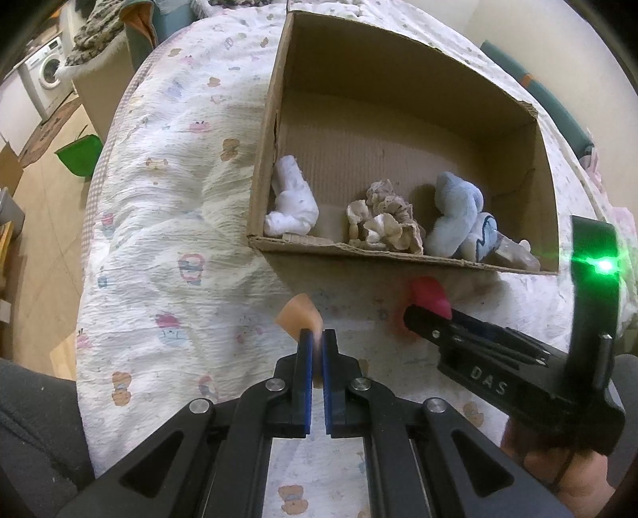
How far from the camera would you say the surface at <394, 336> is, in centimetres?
I'd estimate 19.1 centimetres.

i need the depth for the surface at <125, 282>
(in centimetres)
15.1 centimetres from the camera.

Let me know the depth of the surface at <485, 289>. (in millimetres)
The camera is 221 millimetres from the surface at <485, 289>.

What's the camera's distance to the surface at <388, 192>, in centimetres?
20.4 centimetres, roughly.

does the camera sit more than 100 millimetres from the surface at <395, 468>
No

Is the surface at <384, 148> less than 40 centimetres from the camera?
Yes

